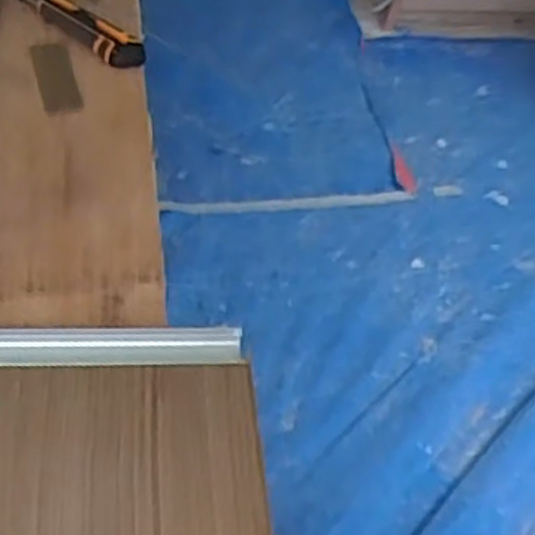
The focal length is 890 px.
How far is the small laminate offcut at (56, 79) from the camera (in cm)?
95.4
